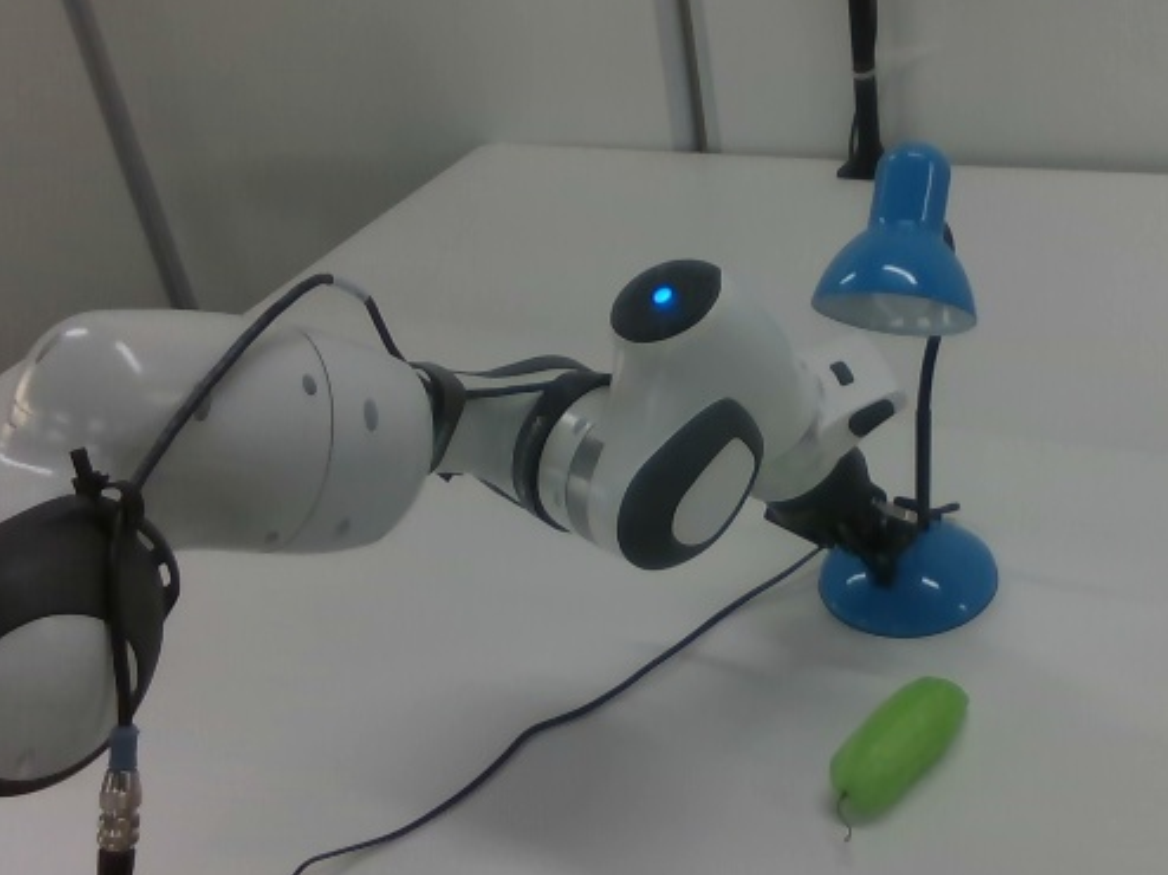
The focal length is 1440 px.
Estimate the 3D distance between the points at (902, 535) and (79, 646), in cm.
60.1
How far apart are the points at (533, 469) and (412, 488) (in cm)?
18.7
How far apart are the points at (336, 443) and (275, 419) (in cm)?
3.0
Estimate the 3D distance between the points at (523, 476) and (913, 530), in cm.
28.5
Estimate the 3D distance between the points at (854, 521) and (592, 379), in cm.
23.2
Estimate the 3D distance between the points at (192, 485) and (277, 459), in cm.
3.8
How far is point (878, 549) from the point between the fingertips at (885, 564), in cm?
4.7
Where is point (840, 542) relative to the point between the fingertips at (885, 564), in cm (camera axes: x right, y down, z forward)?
-4.0, -1.9, -5.3
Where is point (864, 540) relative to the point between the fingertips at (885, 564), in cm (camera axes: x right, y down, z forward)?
-2.4, -2.2, -6.9
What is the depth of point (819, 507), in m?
0.960
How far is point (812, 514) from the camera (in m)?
0.966
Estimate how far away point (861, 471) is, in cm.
97.6
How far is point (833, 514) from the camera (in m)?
0.970
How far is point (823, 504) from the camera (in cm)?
96.0
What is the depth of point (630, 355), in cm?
82.3
